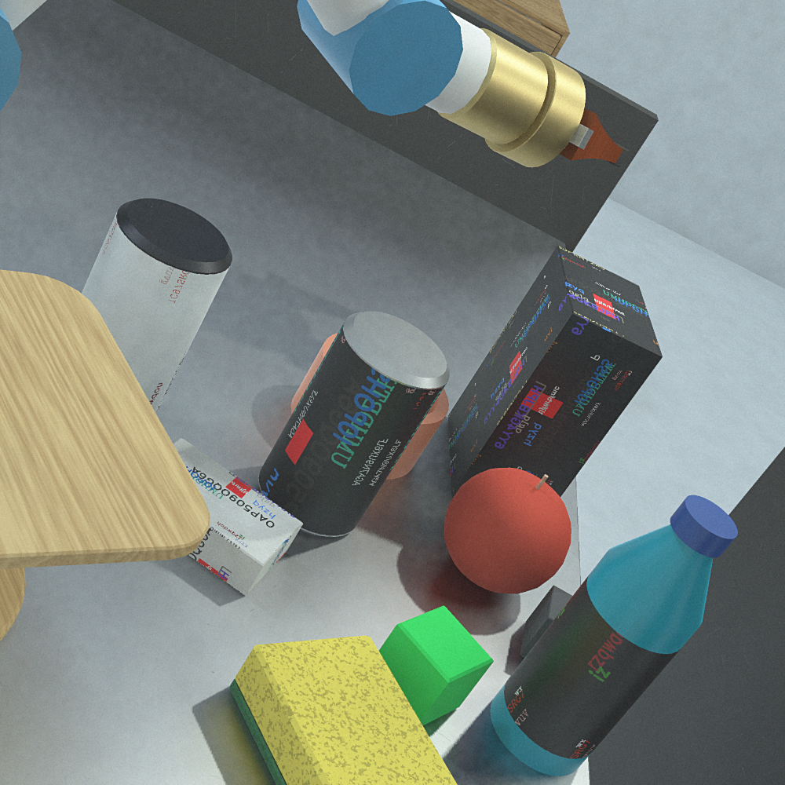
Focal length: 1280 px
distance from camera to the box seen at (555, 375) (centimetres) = 80
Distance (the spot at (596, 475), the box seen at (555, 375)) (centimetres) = 175
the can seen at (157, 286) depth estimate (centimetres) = 67
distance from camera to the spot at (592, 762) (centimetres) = 154
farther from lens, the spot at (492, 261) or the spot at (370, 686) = spot at (492, 261)
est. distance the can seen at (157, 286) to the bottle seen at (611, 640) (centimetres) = 29
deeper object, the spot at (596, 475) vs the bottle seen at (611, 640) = spot at (596, 475)
